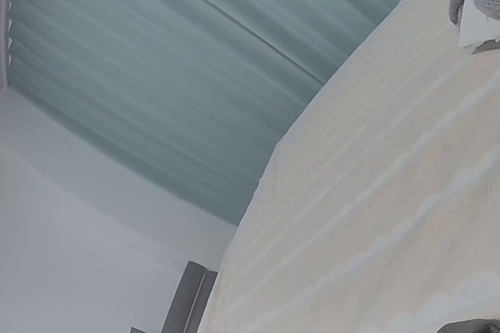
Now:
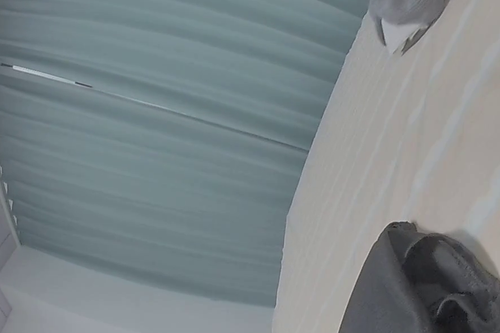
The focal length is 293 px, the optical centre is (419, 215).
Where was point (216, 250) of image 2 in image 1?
[198, 151]
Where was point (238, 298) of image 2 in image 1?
[207, 204]
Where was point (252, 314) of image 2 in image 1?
[215, 225]
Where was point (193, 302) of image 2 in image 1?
[161, 194]
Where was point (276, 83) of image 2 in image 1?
[316, 3]
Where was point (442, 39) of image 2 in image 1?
out of view
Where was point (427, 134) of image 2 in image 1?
[478, 237]
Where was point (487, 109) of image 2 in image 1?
out of view
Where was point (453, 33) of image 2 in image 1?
out of view
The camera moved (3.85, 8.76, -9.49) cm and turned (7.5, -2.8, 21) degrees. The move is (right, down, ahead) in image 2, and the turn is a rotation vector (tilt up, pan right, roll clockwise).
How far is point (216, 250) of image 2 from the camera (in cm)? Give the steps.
Same point in image 1: (198, 151)
Lens distortion: too large to triangulate
Depth by eye ≈ 184.4 cm
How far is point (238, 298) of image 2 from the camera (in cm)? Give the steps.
Same point in image 1: (207, 204)
Lens distortion: too large to triangulate
Depth by eye ≈ 220.4 cm
